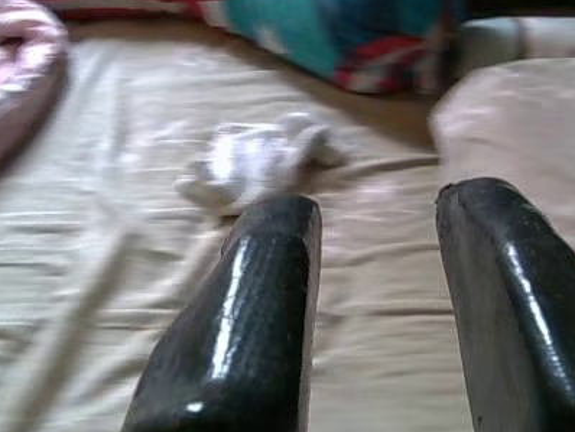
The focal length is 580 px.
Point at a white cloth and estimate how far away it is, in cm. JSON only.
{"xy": [249, 162], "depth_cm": 69.2}
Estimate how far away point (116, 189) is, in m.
0.695
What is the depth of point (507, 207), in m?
0.084
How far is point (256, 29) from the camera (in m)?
0.846
